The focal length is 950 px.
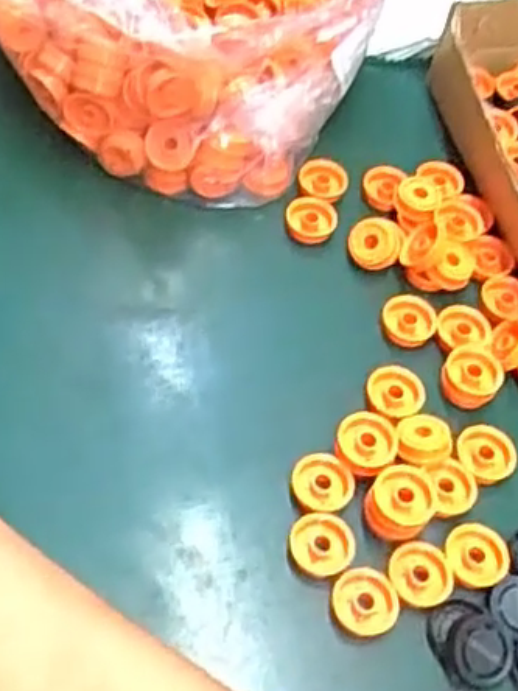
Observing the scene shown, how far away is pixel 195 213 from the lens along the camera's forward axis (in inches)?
19.55

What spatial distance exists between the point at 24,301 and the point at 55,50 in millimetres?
123

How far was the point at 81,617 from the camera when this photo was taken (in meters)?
0.302

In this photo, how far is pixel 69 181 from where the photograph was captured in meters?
0.504

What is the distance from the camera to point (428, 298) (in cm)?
47.5

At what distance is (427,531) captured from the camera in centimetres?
40.1

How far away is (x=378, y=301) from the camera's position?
47.3 centimetres

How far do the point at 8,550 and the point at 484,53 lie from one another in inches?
15.80

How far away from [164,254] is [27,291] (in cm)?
7.1

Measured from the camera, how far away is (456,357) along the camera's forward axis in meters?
0.446

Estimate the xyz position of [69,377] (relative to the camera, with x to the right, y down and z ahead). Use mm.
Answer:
(-87, 14, 431)

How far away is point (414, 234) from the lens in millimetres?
476

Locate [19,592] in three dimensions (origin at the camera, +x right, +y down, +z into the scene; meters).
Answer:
(-0.078, 0.079, 0.309)

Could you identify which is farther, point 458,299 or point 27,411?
point 458,299

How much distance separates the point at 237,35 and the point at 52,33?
9.0 centimetres

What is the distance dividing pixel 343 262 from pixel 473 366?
3.43 inches

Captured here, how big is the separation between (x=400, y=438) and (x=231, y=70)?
19.0 centimetres

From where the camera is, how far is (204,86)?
448 millimetres

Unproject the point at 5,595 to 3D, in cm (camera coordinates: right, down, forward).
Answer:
(-8.2, 8.0, 30.7)
